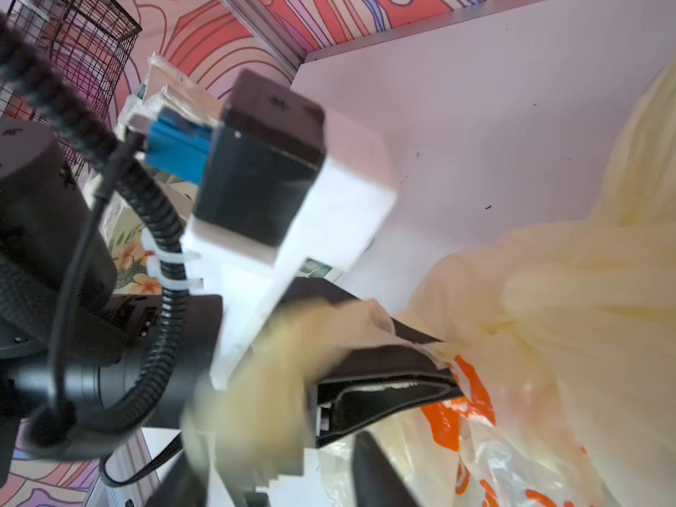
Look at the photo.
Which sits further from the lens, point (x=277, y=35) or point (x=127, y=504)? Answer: point (x=277, y=35)
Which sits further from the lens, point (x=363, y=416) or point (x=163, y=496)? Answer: point (x=363, y=416)
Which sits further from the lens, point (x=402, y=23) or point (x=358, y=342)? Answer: point (x=402, y=23)
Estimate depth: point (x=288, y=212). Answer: 7.6 centimetres
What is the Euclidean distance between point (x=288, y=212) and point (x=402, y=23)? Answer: 55.7 centimetres
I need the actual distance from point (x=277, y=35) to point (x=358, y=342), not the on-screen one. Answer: 67.1 centimetres
